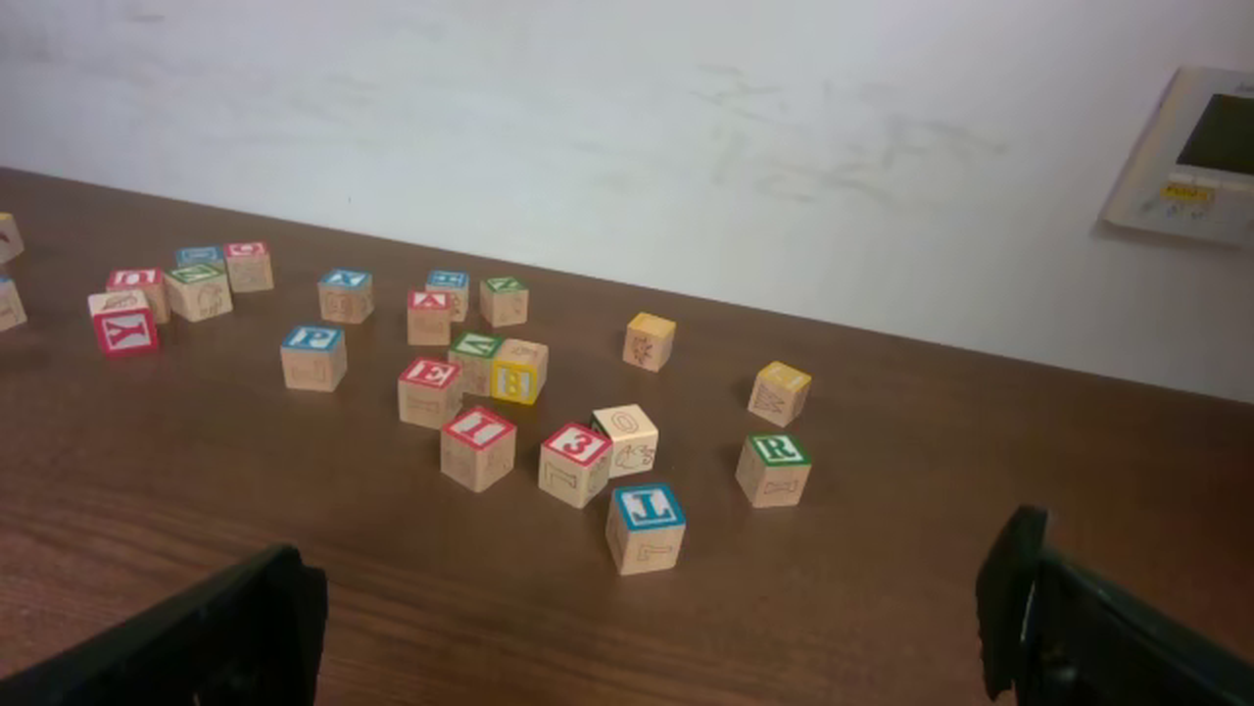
[request] How much jaw opening does the blue-printed cube at pixel (316,350) require?
A. 0.07 meters
B. 0.04 meters
[reply] B. 0.04 meters
[request] Camera distance of the blue-printed cube at pixel (316,350)?
A. 1.85 meters
B. 0.40 meters
C. 0.86 meters
D. 3.99 meters
[reply] B. 0.40 meters
